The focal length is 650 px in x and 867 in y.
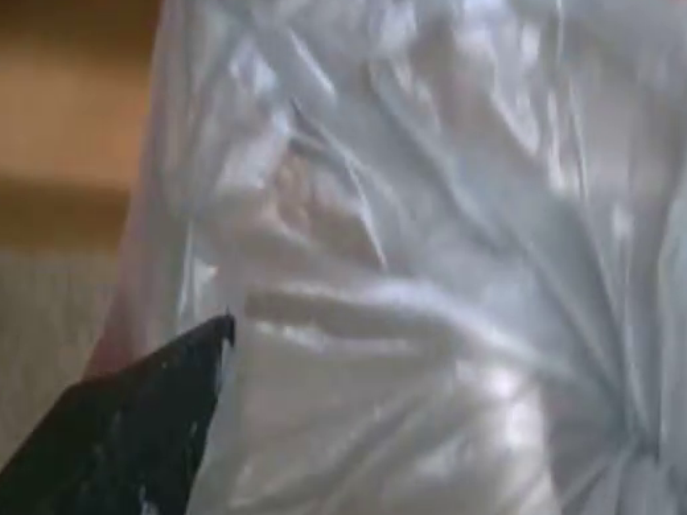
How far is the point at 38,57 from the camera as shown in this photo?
460 mm

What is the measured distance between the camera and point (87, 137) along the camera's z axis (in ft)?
1.42

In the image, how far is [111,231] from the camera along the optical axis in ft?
1.42

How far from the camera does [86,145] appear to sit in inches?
16.91

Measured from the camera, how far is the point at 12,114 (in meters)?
0.43
